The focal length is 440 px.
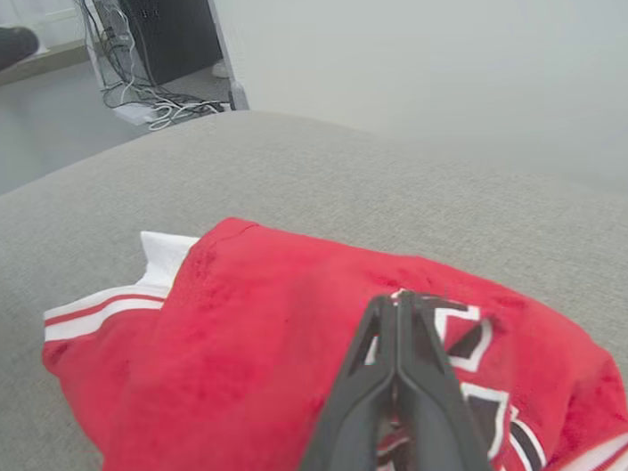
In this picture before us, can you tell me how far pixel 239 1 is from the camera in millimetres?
1008

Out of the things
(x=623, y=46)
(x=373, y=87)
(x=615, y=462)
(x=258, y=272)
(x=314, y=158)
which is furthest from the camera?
(x=373, y=87)

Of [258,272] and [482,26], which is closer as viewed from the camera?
[258,272]

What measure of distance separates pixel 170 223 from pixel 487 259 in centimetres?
23.8

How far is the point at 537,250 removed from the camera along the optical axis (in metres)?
0.26

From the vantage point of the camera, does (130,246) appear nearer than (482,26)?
Yes

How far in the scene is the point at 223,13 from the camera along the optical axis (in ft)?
3.50

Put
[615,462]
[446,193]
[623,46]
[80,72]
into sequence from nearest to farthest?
[615,462] → [446,193] → [623,46] → [80,72]

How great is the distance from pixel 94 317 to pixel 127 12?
2022 mm

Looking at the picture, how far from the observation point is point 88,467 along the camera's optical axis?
0.20 meters

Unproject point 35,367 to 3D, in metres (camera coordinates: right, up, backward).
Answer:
(-0.152, -0.073, -0.261)

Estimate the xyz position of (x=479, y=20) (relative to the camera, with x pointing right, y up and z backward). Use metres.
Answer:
(0.242, 0.316, -0.633)

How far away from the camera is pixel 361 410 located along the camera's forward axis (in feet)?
0.23

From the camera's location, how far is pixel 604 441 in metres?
0.13

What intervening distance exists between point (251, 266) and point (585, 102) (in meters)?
0.58

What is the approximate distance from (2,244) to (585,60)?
670 mm

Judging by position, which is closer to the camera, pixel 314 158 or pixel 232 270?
pixel 232 270

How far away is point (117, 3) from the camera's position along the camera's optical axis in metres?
1.90

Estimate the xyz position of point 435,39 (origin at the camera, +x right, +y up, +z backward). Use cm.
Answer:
(19.4, 31.6, -70.6)

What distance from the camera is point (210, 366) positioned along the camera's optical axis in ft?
0.50

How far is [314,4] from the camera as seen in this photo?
2.821 feet

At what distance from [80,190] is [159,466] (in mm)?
377

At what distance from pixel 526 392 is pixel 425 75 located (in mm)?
704
